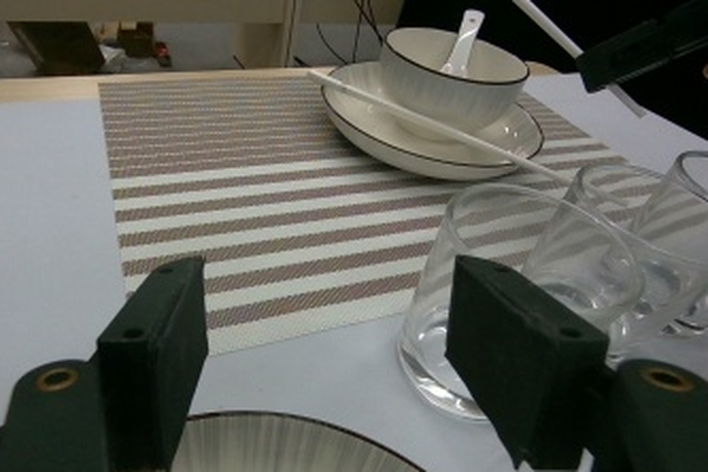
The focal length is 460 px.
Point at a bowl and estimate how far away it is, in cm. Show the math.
Pixel: (464, 100)
Opposite edges: (384, 49), (513, 102)
Size in the image = √((513 − 384)² + (102 − 49)²) = 139 px
True size ≈ 10.4 cm
Depth = focal length × true size ÷ size in the image = 460 × 10.4 ÷ 139 = 34.4 cm
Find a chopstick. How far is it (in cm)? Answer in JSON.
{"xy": [402, 111], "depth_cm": 34.1}
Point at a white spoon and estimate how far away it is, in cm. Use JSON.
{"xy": [468, 26], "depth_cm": 39.9}
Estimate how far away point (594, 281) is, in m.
0.186
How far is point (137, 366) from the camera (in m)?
0.068
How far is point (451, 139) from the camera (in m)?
0.370
